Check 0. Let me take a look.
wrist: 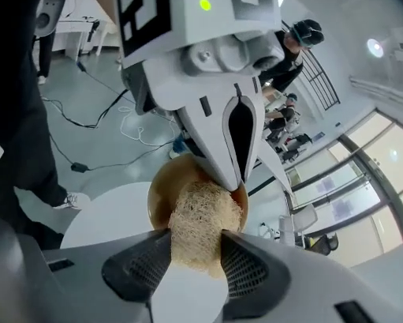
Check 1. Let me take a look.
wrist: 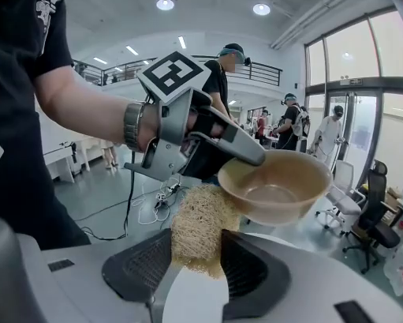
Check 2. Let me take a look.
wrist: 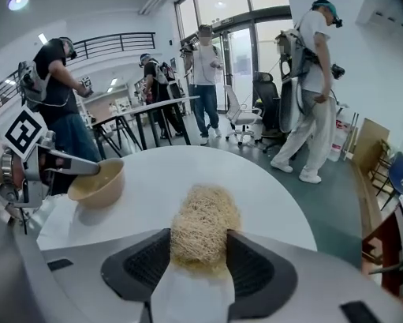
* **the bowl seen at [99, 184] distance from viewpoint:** 0.20 meters
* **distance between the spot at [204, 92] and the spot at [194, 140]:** 0.81 meters
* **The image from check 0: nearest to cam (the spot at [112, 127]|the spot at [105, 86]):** the spot at [112, 127]
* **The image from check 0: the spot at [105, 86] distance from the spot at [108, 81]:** 0.18 meters
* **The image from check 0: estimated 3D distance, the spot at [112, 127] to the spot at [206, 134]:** 1.45 meters
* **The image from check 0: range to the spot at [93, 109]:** 1.05 meters
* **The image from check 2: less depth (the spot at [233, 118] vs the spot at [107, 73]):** the spot at [233, 118]
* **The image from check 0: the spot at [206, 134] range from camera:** 0.08 meters
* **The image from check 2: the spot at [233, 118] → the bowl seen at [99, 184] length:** 1.70 meters
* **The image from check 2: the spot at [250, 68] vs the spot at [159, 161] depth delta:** 2.09 meters
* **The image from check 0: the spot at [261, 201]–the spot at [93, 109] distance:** 2.98 meters
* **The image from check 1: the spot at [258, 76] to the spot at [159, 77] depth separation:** 3.61 meters
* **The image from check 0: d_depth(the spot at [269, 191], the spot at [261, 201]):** 0.46 meters
